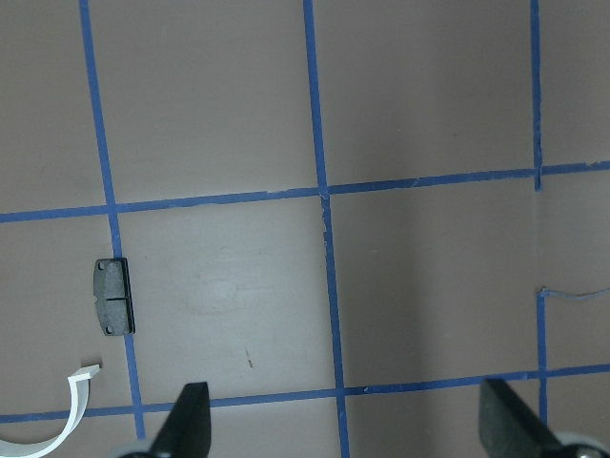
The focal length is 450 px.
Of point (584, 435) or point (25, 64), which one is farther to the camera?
point (584, 435)

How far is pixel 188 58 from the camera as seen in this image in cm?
47.5

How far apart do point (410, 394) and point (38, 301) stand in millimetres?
450

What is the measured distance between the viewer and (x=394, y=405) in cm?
53.9

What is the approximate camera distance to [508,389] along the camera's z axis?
0.133m

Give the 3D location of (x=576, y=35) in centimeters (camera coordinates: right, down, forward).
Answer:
(28.2, -20.7, 47.5)

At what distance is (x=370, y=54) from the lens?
476mm

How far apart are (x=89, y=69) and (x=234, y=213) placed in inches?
8.54

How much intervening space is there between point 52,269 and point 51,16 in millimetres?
274

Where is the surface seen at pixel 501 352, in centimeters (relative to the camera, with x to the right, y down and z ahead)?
(22.5, 14.7, 53.0)

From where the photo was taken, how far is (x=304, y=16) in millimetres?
469

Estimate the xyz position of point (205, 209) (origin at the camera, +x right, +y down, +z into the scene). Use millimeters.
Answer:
(-121, -22, 500)

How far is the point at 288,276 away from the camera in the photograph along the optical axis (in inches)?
20.20

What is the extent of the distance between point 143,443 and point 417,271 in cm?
39.1

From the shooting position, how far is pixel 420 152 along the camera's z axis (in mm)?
493

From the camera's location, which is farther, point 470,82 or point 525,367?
point 525,367

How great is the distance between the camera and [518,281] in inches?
20.36

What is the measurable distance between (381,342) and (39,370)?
406mm

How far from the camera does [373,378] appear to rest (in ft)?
1.749

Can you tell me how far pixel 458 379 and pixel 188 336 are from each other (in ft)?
1.071

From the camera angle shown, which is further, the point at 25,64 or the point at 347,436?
the point at 347,436
